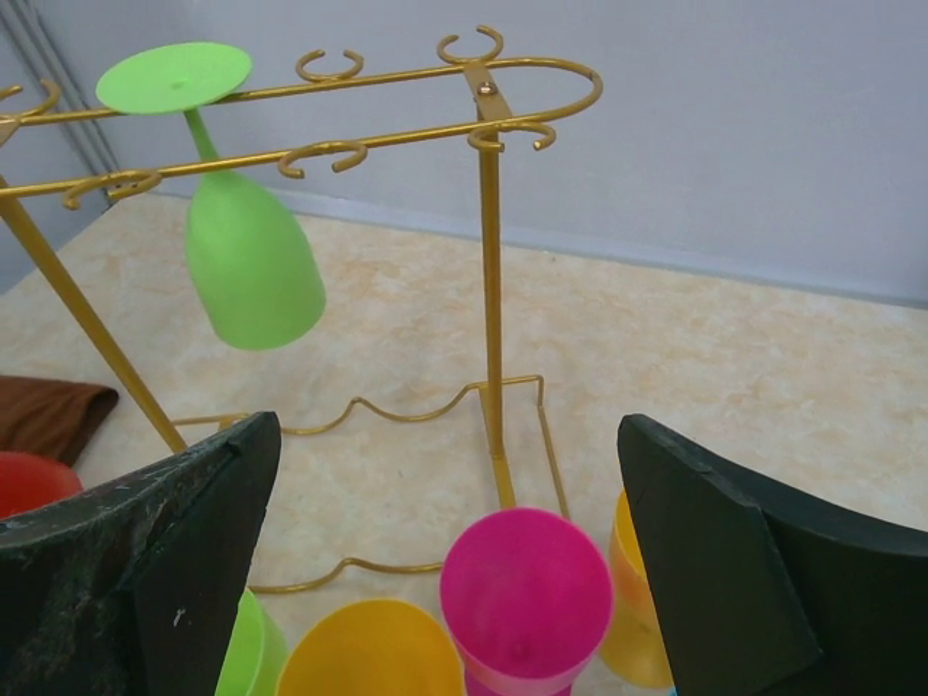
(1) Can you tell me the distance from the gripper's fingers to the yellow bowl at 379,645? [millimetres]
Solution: 203
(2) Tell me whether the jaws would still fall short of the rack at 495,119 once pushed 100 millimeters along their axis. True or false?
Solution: true
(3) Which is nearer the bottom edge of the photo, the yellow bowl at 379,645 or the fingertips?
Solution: the yellow bowl at 379,645
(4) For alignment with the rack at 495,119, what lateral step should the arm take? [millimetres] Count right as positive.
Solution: +17
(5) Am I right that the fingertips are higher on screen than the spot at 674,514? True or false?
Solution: true
